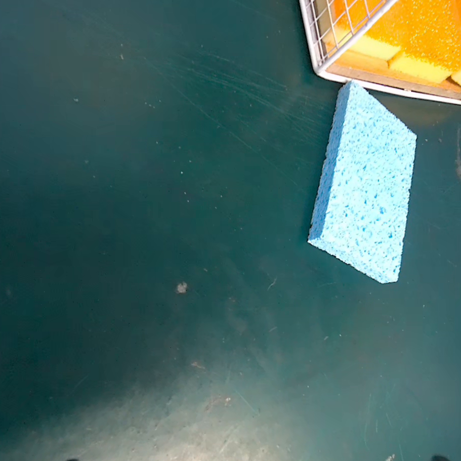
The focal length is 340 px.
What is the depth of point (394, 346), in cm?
25.7
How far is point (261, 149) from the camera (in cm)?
21.3
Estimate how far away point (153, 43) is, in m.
0.18
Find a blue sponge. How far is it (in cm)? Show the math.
Pixel: (367, 173)
Opposite edges: (352, 265), (382, 105)
Apparent size = √((382 - 352)² + (265 - 105)²) = 163 px
Physical size ≈ 11.9 cm
Distance = focal length × physical size / apparent size = 340 × 11.9 / 163 = 24.8 cm
